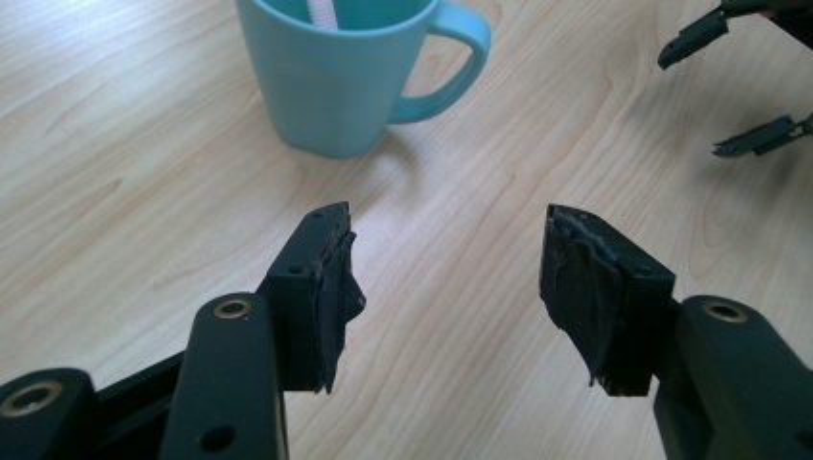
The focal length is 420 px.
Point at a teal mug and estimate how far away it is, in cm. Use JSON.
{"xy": [330, 71], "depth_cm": 17.5}
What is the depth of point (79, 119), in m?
0.223
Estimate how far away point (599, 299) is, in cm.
8.0
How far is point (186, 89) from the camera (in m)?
0.244
